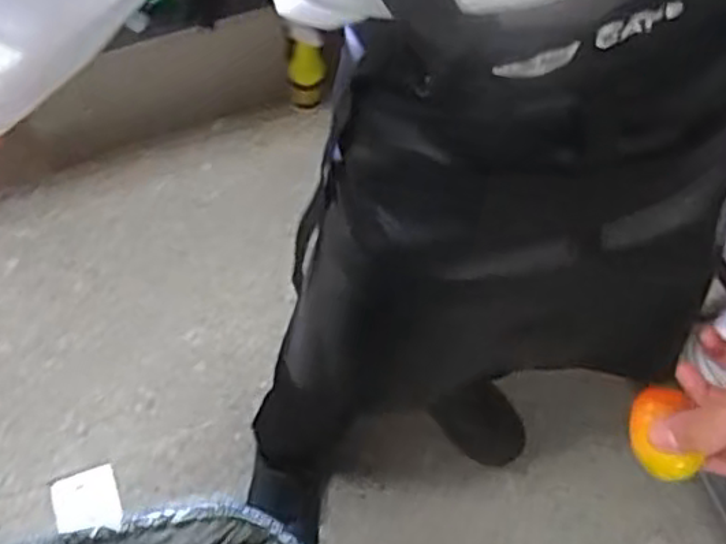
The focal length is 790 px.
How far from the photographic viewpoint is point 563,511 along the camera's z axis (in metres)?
1.369

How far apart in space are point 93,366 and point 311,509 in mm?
461

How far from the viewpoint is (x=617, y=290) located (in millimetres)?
847

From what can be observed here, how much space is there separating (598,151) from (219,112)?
114.8cm

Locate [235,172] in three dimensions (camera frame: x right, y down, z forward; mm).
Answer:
(-255, -198, 1566)

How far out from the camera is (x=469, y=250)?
0.638 meters

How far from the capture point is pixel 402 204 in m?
0.634

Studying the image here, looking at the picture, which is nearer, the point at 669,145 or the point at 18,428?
the point at 669,145

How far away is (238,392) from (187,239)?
0.317 meters

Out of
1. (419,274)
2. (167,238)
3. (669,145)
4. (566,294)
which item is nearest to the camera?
(669,145)

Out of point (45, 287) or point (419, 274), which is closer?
point (419, 274)

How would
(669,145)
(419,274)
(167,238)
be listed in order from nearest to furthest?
(669,145), (419,274), (167,238)

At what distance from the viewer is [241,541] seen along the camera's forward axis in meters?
0.711

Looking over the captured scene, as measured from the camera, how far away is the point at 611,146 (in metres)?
0.571

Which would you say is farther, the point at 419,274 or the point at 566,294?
the point at 566,294

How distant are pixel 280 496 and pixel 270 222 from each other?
520 millimetres

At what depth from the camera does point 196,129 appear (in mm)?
1584

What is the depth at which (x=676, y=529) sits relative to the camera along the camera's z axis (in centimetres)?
135.9

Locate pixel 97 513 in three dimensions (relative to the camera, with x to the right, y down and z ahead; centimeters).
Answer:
(-43.2, 39.2, 129.8)

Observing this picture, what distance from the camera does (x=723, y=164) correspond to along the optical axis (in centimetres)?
63.8

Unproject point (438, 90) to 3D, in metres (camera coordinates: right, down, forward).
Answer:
(0.052, -0.126, 0.545)

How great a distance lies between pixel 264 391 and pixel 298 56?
0.614 metres

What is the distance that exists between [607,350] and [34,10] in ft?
2.275
